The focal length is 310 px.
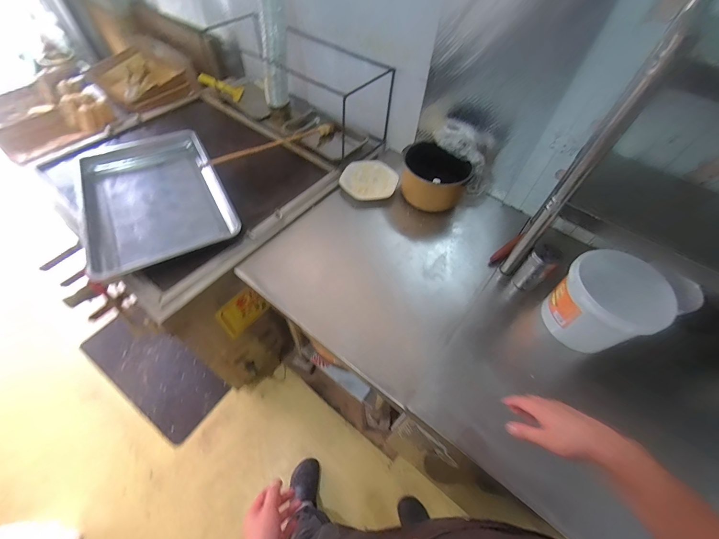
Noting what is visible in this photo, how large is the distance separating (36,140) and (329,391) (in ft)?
5.159

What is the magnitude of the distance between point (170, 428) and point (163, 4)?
1.972 meters

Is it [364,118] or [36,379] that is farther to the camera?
[36,379]

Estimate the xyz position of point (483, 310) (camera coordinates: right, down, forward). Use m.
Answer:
(0.341, 0.113, 0.855)

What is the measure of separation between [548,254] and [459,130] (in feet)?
1.549

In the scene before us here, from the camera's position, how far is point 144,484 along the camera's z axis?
1.303 metres

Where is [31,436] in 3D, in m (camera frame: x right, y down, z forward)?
(-1.507, 0.767, 1.428)

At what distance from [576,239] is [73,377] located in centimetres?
235.6

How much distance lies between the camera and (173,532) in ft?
3.999

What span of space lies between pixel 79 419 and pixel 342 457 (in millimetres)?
1276

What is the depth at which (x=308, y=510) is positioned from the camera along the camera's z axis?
1138 mm

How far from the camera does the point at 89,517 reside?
1244 millimetres

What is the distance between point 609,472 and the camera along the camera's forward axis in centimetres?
40.0

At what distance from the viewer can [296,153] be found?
113.2 cm

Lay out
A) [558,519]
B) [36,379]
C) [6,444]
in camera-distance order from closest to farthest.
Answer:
1. [558,519]
2. [6,444]
3. [36,379]

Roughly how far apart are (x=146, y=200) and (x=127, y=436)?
3.720 ft

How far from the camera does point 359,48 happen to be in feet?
3.315

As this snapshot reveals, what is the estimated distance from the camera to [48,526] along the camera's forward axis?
4.014 ft

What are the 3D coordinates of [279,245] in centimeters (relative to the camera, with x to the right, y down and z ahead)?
(-24.7, -7.4, 96.3)

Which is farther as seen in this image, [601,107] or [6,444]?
[6,444]

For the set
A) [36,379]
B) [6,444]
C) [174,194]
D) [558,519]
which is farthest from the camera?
[36,379]

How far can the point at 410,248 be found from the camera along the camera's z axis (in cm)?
96.9
